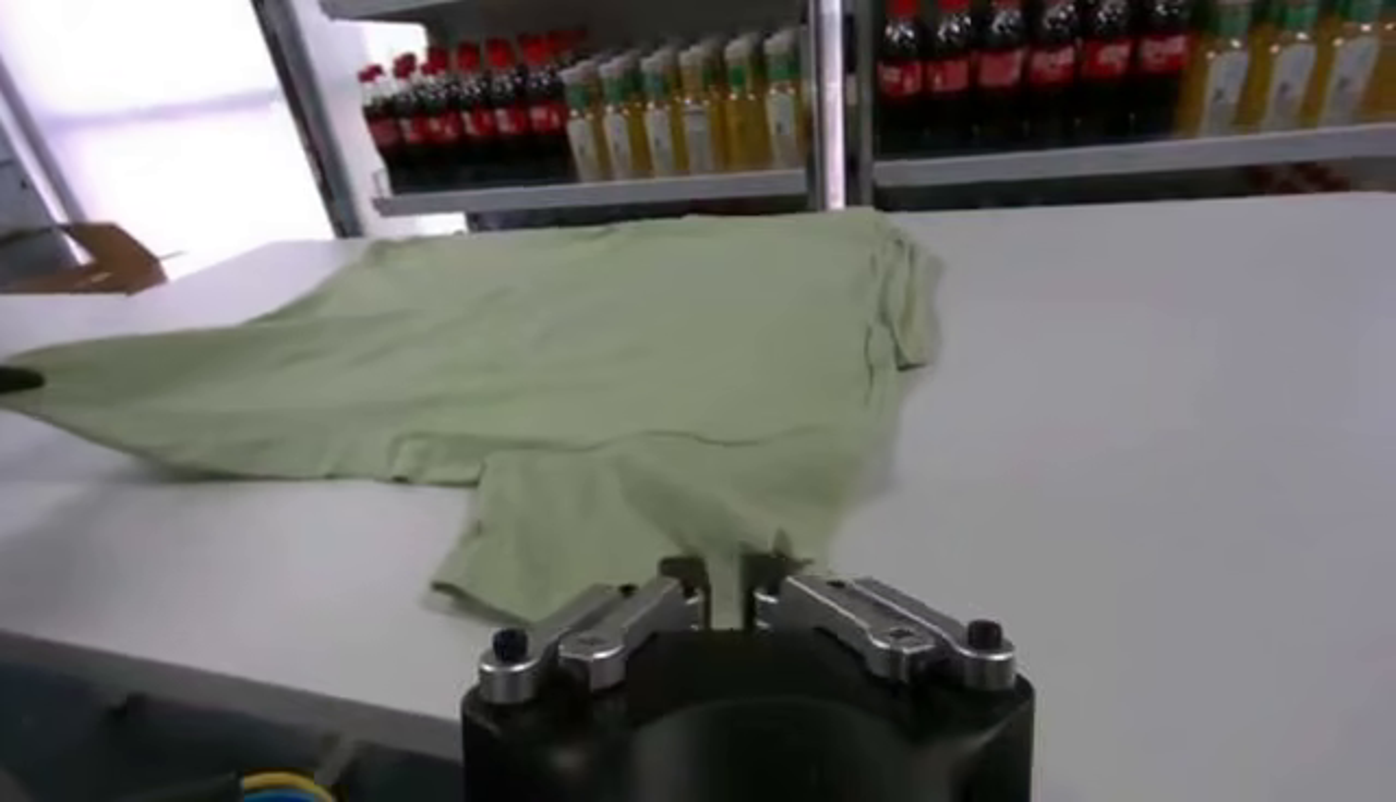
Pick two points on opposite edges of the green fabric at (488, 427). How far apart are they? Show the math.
Real size ≈ 43.4 cm
Opposite edges: (138, 454), (897, 396)
Size in the image = √((897 - 138)² + (454 - 396)²) = 761 px
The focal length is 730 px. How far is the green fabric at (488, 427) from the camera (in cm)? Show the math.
Distance from the camera = focal length × real size / size in the image = 730 × 43.4 / 761 = 41.6 cm
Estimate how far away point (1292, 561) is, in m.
0.27
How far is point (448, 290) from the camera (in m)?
0.64
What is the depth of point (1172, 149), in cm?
101.9
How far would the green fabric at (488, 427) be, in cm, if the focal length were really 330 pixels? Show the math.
Distance from the camera = focal length × real size / size in the image = 330 × 43.4 / 761 = 18.8 cm
